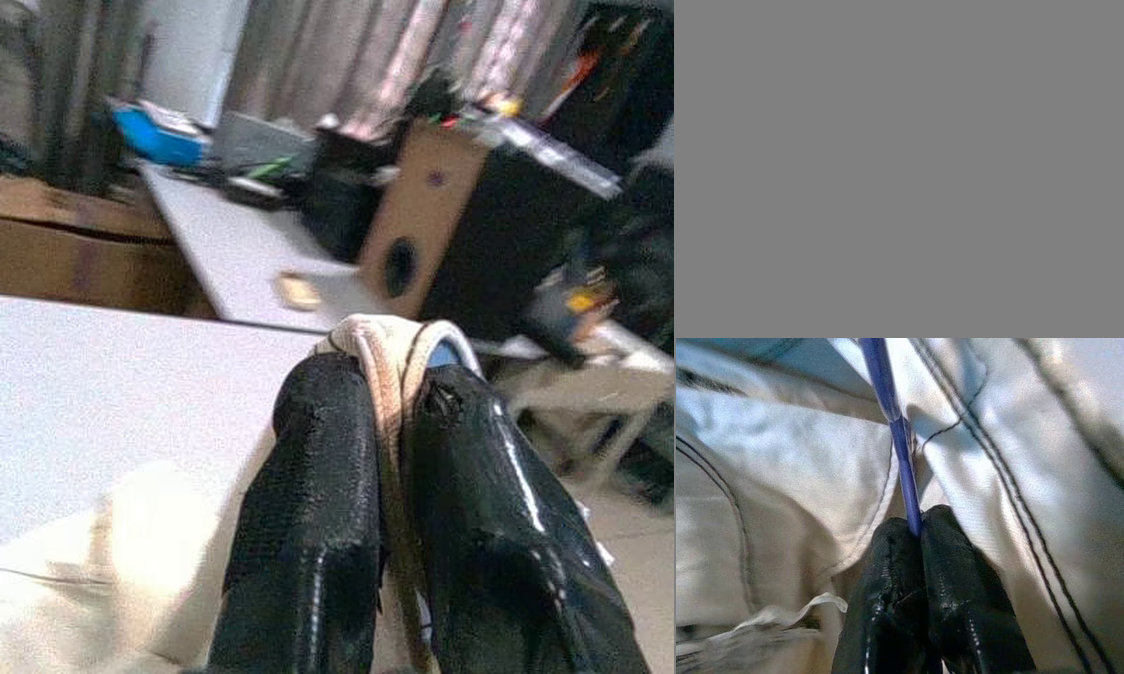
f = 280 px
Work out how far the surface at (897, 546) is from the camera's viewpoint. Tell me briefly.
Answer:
7.3 cm.
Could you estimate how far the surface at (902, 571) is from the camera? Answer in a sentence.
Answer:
It's about 6.6 cm away.
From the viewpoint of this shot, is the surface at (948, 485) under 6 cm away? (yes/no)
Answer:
no
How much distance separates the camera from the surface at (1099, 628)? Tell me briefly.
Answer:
6.8 cm, roughly.
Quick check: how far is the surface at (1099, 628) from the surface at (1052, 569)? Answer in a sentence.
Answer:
My estimate is 1.6 cm.
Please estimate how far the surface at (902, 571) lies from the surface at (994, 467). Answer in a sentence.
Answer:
My estimate is 4.0 cm.
